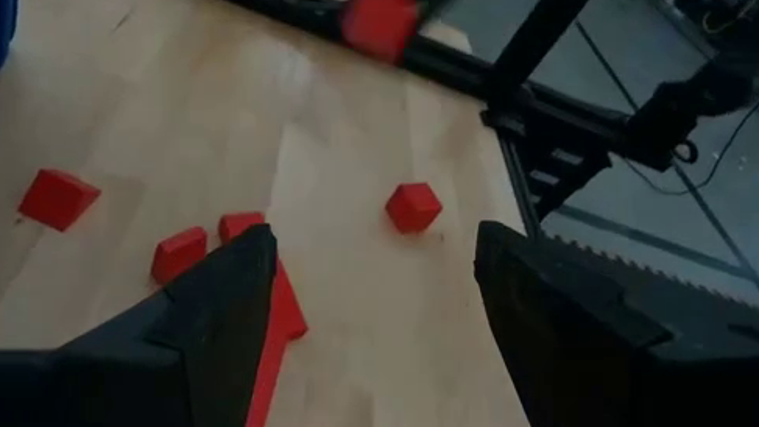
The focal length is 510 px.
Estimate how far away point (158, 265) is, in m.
0.301
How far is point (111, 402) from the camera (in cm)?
4.2
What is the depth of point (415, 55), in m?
0.620
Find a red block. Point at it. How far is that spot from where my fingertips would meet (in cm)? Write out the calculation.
Where the fingertips would meet: at (378, 246), depth ≈ 11.0 cm
Red block: at (60, 195), depth ≈ 30.5 cm
Ahead = object depth - fingertip depth = 30.5 - 11.0 = 19.5 cm
Right of the fingertips ≈ -17.6 cm
Down from the fingertips ≈ 0.3 cm
Distance = √(ahead² + right² + down²) = √(19.5² + (-17.6)² + 0.3²) = 26.3 cm
